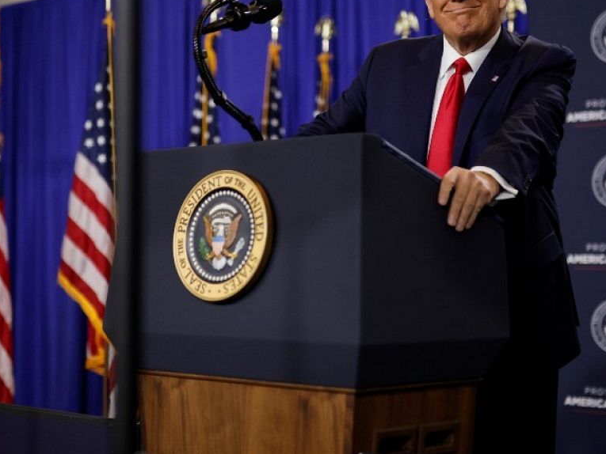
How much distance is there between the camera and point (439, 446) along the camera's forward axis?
160 cm

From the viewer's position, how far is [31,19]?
323 inches

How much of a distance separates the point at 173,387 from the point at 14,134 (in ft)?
22.9

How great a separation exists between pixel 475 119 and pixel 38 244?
6491 millimetres

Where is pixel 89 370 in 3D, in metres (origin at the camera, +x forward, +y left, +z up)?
(7.48, 1.50, -1.01)

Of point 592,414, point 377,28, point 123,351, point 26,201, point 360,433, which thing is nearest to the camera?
point 123,351

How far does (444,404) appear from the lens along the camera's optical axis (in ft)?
5.33

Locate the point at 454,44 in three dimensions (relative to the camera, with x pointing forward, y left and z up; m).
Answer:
(2.06, -0.29, 0.35)

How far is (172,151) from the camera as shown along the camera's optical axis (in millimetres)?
1652

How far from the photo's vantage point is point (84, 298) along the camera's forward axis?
6.10m

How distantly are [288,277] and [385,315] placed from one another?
0.49ft

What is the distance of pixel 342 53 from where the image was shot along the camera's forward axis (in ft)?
20.7

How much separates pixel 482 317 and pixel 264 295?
37cm

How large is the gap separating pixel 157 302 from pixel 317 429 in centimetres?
36

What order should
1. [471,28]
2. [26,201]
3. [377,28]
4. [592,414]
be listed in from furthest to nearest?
[26,201] > [377,28] > [592,414] > [471,28]

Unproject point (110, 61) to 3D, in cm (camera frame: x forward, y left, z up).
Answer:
(612, 111, 96)

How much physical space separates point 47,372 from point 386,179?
22.4 ft

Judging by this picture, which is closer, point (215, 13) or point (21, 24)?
point (215, 13)

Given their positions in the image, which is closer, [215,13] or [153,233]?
[153,233]

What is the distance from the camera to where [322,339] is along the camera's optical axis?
4.73 ft

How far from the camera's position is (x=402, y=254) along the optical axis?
4.93ft

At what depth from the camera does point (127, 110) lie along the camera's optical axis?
84 cm

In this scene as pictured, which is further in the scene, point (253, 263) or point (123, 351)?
point (253, 263)
